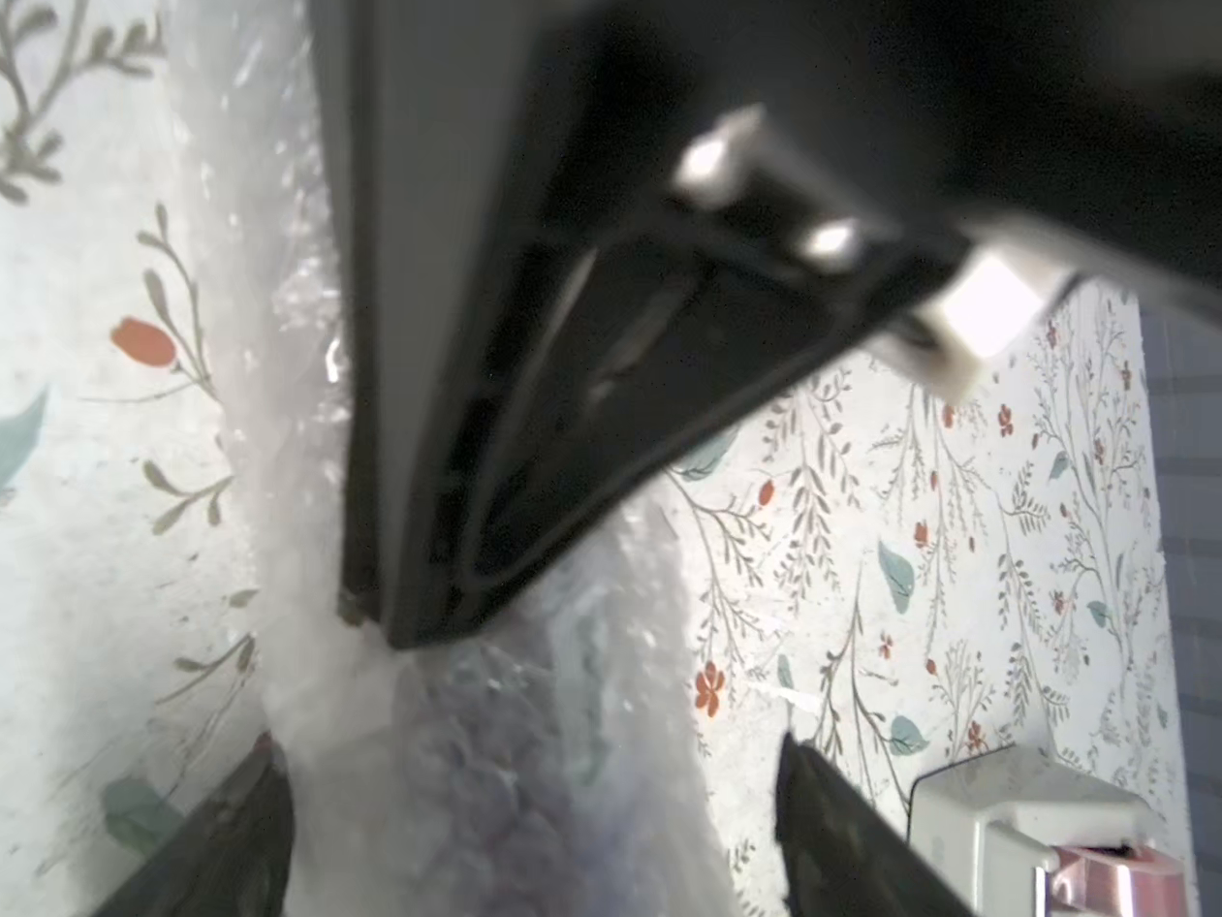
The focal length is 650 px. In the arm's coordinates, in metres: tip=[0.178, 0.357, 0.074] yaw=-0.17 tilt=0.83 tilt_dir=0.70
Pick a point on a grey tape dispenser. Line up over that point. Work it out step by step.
Grey tape dispenser: at (1051, 837)
Going straight down, the gripper lands at: (391, 689)
Offset right in the image ≈ 0.267 m
Offset up in the image ≈ -0.081 m
Image right, in the arm's axes = (cos(yaw), sin(yaw)) = (cos(-0.17), sin(-0.17)) = (0.986, -0.169)
Image up, in the arm's axes = (-sin(yaw), cos(yaw)) = (0.169, 0.986)
Move = offset right × image right + offset up × image up = 0.267 × (0.986, -0.169) + (-0.081) × (0.169, 0.986) = (0.250, -0.125) m
Goal = tip + move = (0.178, 0.357) + (0.250, -0.125) = (0.428, 0.232) m
Distance to move = √(0.250² + (-0.125)²) = 0.280 m
Lined up before the move (within 0.02 m)? 0.280 ≥ 0.02, so no
